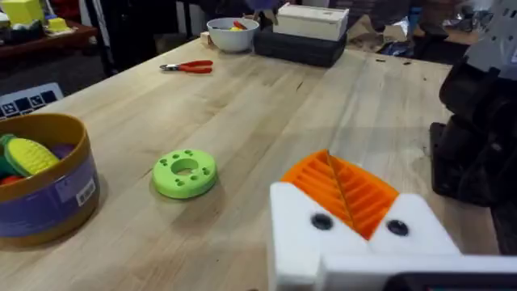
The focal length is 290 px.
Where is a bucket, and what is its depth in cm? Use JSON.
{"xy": [40, 194], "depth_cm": 28.9}
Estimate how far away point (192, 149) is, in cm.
44.3
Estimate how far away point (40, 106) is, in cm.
137.1
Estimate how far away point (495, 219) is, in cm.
36.9
